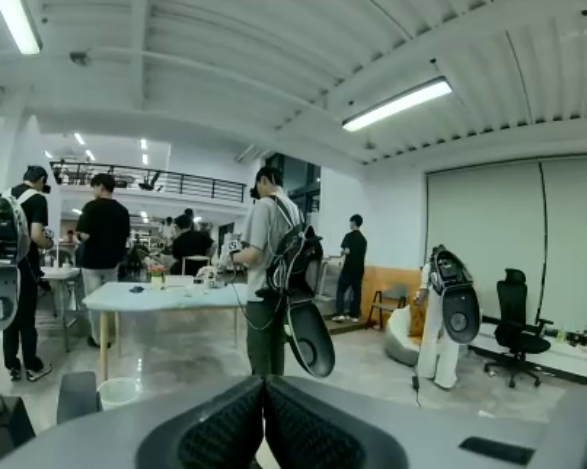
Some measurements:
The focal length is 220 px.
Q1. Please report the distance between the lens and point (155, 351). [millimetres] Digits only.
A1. 1881

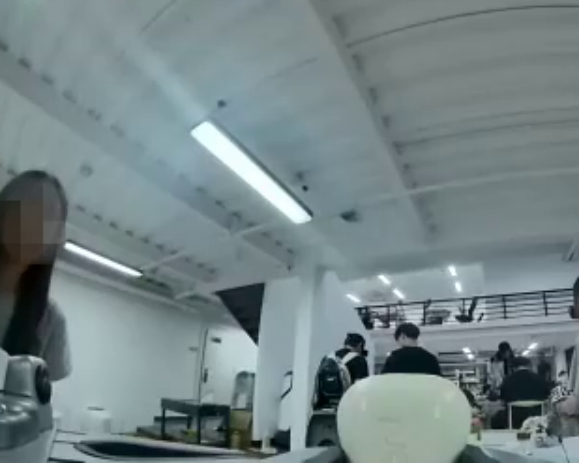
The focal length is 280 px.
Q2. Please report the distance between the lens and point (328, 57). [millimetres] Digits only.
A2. 1592

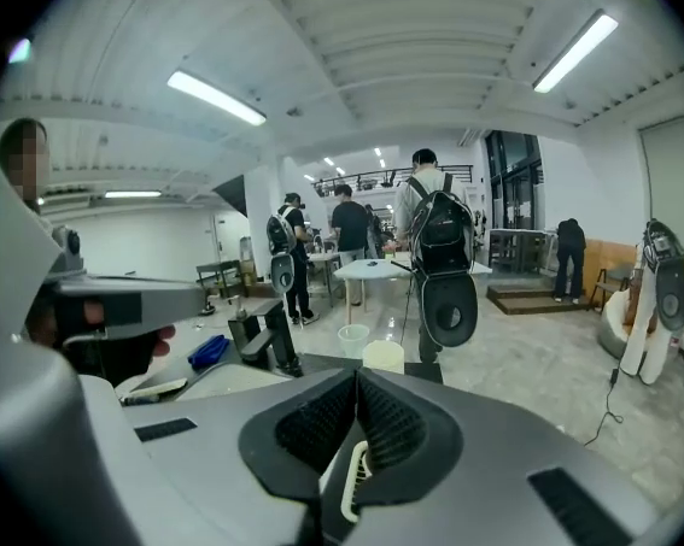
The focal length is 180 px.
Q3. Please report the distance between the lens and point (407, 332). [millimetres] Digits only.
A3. 2024

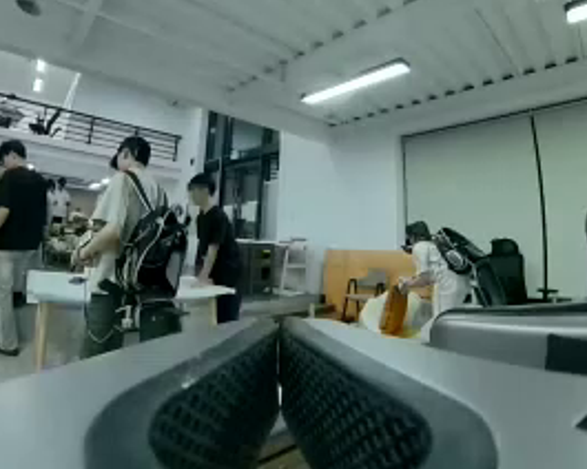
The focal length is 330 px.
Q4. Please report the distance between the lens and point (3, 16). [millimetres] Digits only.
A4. 2090

